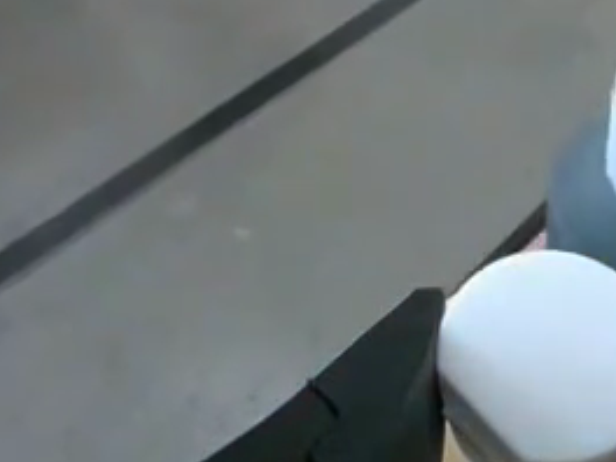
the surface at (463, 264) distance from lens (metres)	1.29
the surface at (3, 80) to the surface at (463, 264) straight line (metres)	1.23
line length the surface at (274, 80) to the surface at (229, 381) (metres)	0.73
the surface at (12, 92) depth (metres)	1.90
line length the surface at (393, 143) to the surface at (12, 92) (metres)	0.93
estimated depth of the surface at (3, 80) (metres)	1.94
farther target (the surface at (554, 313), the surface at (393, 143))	surface at (393, 143)
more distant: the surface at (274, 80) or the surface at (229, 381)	surface at (274, 80)
